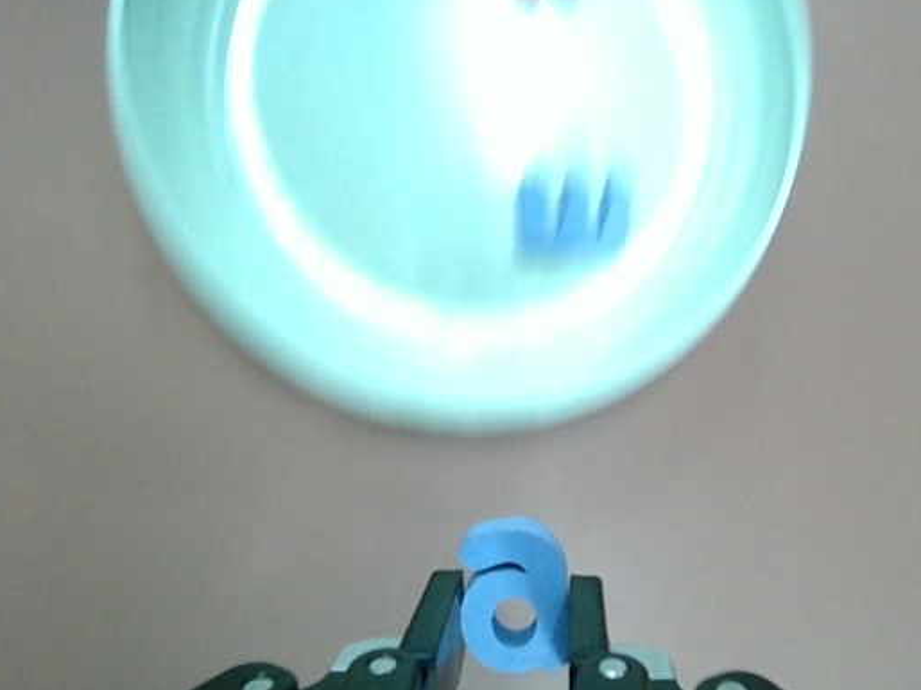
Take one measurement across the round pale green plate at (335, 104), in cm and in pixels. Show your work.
True size ≈ 19.1 cm
Opposite edges: (133, 183), (791, 183)
Size in pixels = 791 − 133 = 658 px
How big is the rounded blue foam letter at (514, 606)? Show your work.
True size ≈ 3.2 cm
Opposite edges: (514, 518), (514, 672)
Size in pixels = 672 − 518 = 154 px
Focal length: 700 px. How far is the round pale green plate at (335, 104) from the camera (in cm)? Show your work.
Distance from the camera = focal length × true size / size in pixels = 700 × 19.1 / 658 = 20.3 cm
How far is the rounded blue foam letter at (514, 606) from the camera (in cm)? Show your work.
Distance from the camera = focal length × true size / size in pixels = 700 × 3.2 / 154 = 14.5 cm
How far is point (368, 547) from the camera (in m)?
0.235
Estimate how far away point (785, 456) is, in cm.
25.5
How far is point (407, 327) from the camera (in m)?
0.220
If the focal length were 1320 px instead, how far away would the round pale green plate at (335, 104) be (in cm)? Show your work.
Distance from the camera = focal length × true size / size in pixels = 1320 × 19.1 / 658 = 38.3 cm
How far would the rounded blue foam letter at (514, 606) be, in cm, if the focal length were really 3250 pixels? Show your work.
Distance from the camera = focal length × true size / size in pixels = 3250 × 3.2 / 154 = 67.5 cm
